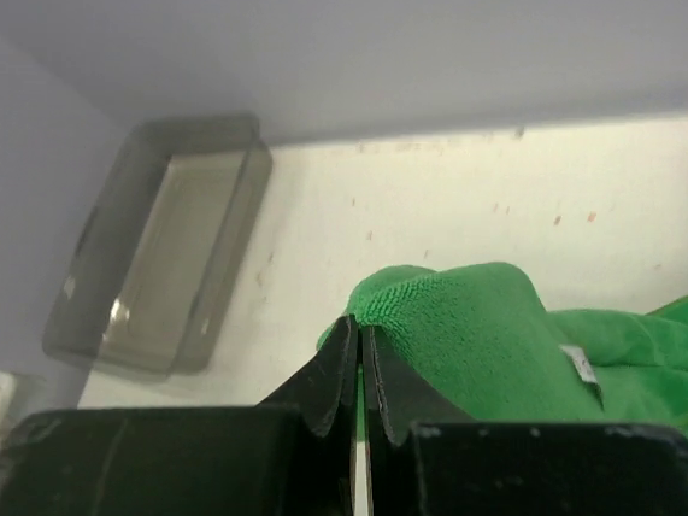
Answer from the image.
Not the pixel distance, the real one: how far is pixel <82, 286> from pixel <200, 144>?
30.9cm

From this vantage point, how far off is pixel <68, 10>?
63.0cm

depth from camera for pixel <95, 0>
60.2cm

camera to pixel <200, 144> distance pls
84.6cm

